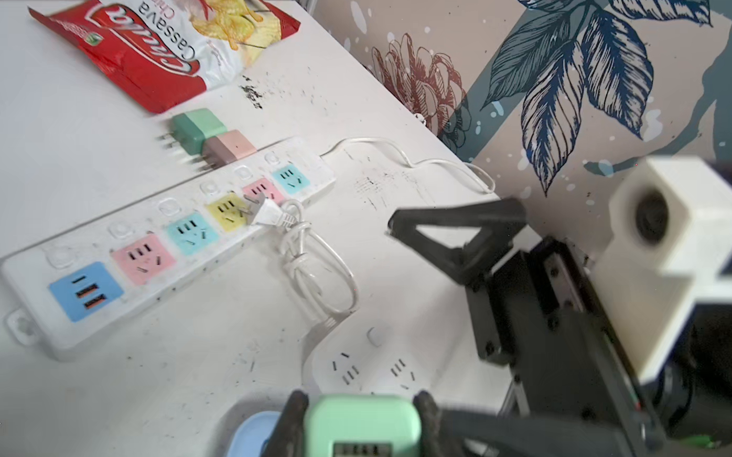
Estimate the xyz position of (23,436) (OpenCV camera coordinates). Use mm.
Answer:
(-213, 121, 224)

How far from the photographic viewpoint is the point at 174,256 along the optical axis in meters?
0.294

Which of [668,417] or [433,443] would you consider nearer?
[433,443]

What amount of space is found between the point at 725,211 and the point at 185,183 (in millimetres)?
364

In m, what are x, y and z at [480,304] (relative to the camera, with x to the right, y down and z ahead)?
(0.072, 0.044, 0.229)

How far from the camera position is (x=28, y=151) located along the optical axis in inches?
12.38

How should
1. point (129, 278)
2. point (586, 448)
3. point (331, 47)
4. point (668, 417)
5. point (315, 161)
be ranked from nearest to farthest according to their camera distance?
point (586, 448)
point (668, 417)
point (129, 278)
point (315, 161)
point (331, 47)

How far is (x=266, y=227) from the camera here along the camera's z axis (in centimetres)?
35.9

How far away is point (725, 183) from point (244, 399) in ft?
1.018

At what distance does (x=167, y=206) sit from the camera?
31.5 cm

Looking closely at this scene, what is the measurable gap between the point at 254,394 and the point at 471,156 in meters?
0.575

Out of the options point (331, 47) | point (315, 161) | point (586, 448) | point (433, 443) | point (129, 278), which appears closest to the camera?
point (433, 443)

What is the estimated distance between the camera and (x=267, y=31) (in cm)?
50.5

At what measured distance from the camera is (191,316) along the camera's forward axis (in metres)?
0.304

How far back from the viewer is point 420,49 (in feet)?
2.199

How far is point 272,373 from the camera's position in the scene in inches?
12.19

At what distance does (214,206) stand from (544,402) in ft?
0.979

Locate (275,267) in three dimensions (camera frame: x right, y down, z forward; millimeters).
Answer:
(-94, 36, 366)

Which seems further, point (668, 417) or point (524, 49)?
point (524, 49)

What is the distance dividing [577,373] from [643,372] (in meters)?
0.027

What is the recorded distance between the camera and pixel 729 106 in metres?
0.459

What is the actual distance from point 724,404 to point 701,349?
0.105 ft
